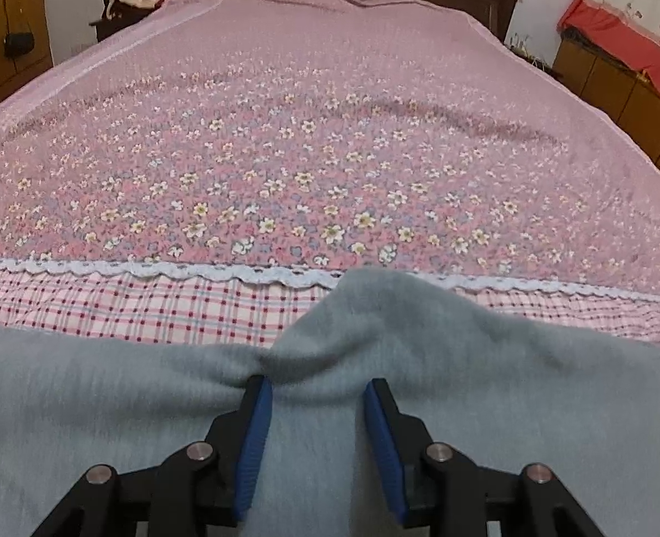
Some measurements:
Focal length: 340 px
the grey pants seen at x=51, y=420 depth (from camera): 7.8 centimeters
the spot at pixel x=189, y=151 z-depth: 19.9 centimeters
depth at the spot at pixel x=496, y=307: 14.9 centimeters
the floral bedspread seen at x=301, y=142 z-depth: 21.7 centimeters
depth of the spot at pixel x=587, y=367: 11.6 centimeters
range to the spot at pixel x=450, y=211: 19.2 centimeters
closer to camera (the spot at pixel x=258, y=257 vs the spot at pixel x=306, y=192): the spot at pixel x=258, y=257
